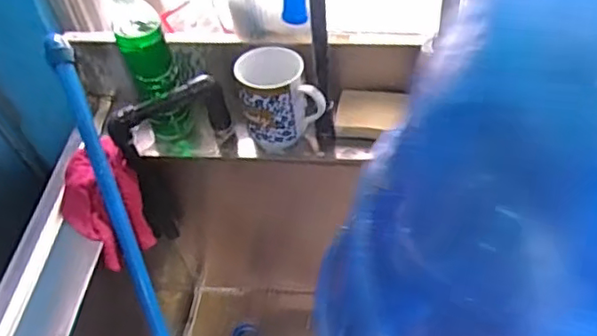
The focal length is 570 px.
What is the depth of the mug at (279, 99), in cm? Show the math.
Edges: (245, 52), (297, 143)
Actual size: about 14.3 cm
Size in pixels = sqrt((297 - 245)^2 + (143 - 52)^2) = 105 px
Depth = focal length * actual size / size in pixels = 570 * 14.3 / 105 = 77.6 cm
